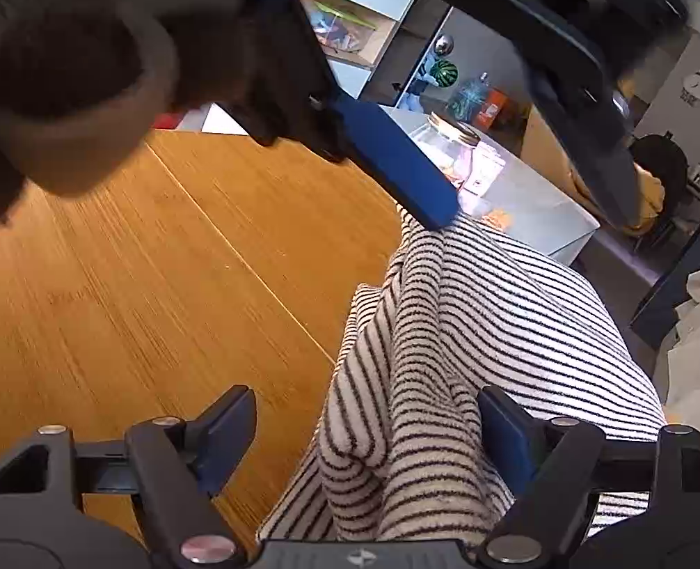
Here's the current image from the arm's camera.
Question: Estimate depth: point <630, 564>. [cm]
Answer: around 4.8 cm

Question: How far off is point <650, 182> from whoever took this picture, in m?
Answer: around 2.215 m

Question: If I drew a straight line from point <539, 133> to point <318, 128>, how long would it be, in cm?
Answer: around 239.6 cm

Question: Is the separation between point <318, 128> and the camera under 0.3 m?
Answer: yes

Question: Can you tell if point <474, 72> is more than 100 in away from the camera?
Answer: yes

